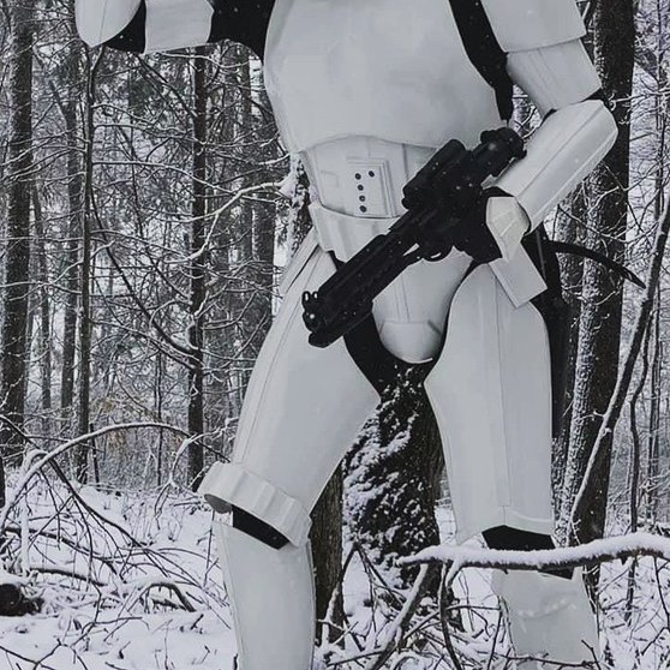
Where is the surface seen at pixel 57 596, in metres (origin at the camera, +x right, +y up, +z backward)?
(-0.87, -0.81, -3.96)

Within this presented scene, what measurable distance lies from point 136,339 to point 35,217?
377 centimetres

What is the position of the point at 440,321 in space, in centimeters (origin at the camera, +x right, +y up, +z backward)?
(22, 3, -261)

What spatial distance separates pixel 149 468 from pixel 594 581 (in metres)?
12.2

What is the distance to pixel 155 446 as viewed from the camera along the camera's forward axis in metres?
15.9

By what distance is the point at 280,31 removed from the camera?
265 centimetres

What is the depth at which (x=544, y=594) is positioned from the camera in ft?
8.47

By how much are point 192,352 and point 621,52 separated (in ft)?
8.63

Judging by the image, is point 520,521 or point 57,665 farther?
point 57,665

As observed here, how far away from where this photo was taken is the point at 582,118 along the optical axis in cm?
246

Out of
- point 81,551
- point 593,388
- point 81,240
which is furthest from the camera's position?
point 81,240

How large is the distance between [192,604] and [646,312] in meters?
1.49

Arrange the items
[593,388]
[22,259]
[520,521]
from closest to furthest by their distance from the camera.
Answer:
[520,521] → [593,388] → [22,259]

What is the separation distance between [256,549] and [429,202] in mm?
809

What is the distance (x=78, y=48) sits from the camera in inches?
404

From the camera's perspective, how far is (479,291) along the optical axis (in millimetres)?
2572

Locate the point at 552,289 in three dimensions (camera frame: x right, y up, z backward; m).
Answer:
(0.48, 0.10, -2.73)

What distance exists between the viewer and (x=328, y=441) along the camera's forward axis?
2.66 meters

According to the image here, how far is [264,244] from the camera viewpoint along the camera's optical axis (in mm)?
12823

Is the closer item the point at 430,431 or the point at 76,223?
the point at 430,431

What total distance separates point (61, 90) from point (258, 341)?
3984 mm

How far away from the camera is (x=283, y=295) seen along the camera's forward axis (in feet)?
9.09
